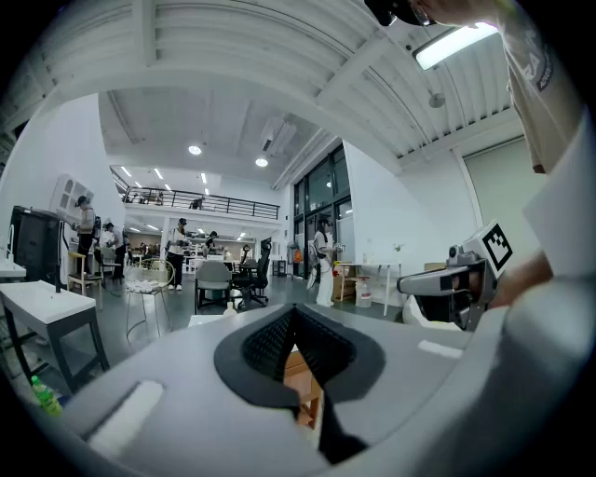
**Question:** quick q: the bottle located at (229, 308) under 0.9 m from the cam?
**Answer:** yes

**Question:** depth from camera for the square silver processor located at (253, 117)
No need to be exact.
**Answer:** I can't answer that: there isn't a square silver processor in the photo.

